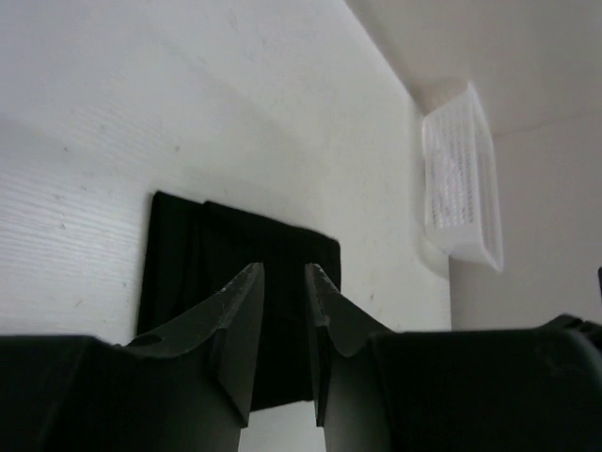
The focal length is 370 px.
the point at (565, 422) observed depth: 29 mm
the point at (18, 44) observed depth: 201 mm
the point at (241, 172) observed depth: 327 mm
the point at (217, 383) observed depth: 77 mm
